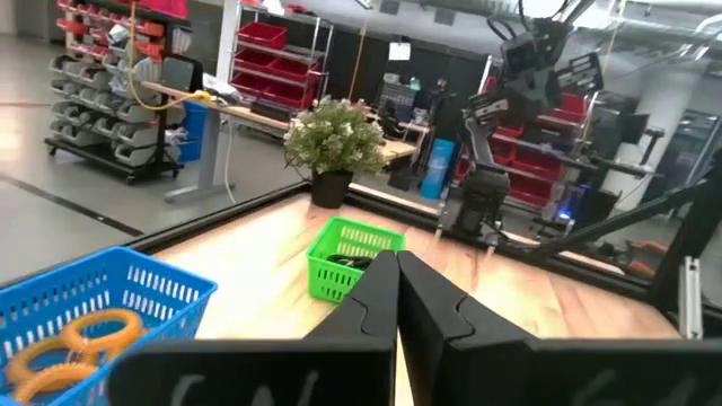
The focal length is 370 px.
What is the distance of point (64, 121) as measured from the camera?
285.0cm

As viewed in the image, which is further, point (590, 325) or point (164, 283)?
point (590, 325)

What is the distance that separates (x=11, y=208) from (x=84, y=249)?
642 mm

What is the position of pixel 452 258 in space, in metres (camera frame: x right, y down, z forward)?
(0.161, 0.095, 0.661)

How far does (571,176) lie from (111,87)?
464.7 centimetres

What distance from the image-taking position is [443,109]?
498.1 cm

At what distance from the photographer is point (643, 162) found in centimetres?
386.9

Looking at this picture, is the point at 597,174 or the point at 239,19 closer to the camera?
the point at 597,174

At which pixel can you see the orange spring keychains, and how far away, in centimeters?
(97,332), 30.8 centimeters

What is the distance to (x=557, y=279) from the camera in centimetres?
68.8

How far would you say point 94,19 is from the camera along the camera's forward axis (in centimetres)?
265.7

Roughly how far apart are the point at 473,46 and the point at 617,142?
2.165 metres

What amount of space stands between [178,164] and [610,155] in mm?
4421

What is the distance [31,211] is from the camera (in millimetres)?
2084

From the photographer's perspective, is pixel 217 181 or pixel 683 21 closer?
pixel 217 181

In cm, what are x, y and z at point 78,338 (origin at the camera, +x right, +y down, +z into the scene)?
(-22.1, 10.3, 27.9)

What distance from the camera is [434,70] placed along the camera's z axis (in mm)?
4947

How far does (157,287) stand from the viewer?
1.099 feet
